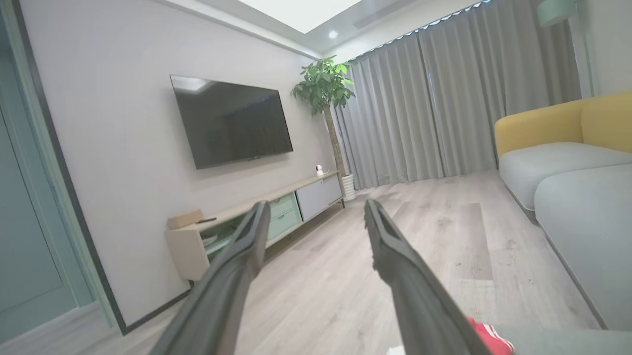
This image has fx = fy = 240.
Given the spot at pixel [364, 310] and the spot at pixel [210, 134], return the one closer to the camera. The spot at pixel [364, 310]
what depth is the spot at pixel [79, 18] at 4.4 ft
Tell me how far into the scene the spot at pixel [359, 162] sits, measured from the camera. 13.2 ft
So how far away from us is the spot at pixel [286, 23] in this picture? 8.4 ft
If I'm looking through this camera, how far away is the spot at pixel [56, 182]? 4.1 ft
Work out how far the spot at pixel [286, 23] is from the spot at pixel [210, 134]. 5.2 ft
